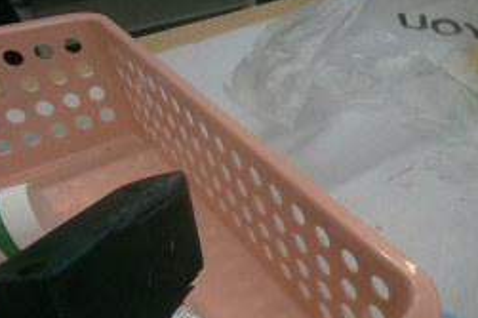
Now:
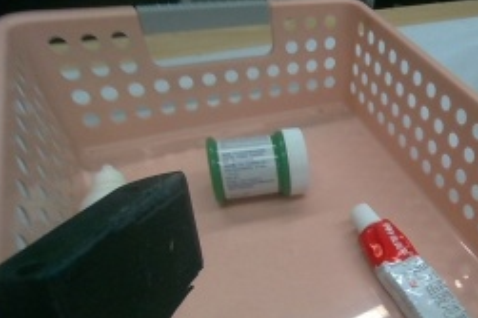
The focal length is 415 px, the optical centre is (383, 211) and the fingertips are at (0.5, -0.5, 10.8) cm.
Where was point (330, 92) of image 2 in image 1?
[115, 125]
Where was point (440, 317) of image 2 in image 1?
out of view
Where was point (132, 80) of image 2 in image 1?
out of view
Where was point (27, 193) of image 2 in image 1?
out of view
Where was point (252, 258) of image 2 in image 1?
out of view
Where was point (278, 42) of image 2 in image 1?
[8, 81]
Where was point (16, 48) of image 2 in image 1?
out of view
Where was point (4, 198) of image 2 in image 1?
out of view
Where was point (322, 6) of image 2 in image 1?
[53, 29]
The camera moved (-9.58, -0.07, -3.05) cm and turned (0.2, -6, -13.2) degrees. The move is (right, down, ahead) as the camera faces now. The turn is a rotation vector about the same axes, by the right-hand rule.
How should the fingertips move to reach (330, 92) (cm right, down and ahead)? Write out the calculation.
Same point in image 1: (115, 125)
Lens distortion: small
Corrected for the turn = (115, 125) rotated by (-0.2, 6, 13.2) degrees = (197, 80)
Shift in x = 197 - 330 = -133 px
Pixels from centre = 197 - 383 = -186 px
Depth = (focal length * move right - pixels from centre * move ahead) / shift = (415 * (-9.58) - (-186) * (-3.05)) / (-133) = (-3975.7 - 567.3) / (-133) = -4543 / (-133) = 34.2 cm
Right of the camera = (x - centre x) * depth / focal length = (330 - 383) * 34.2 / 415 = -4.4 cm
Down from the camera = (y - centre y) * depth / focal length = (92 - 211) * 34.2 / 415 = -9.8 cm
Offset = (right, down, depth) - fingertips = (-4.4, -9.8, 34.2) - (0.5, -0.5, 10.8) = (-4.9, -9.3, 23.4) cm
Between the fingers? no
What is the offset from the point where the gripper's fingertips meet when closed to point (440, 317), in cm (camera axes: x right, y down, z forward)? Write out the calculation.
Same point in image 1: out of view, so can't triangulate
Depth by eye ~ 20.1 cm
Right of the camera = (x - centre x) * depth / focal length = (440 - 383) * 20.1 / 415 = 2.8 cm
Down from the camera = (y - centre y) * depth / focal length = (317 - 211) * 20.1 / 415 = 5.1 cm
Offset = (right, down, depth) - fingertips = (2.8, 5.1, 20.1) - (0.5, -0.5, 10.8) = (2.3, 5.6, 9.3) cm
Between the fingers? no
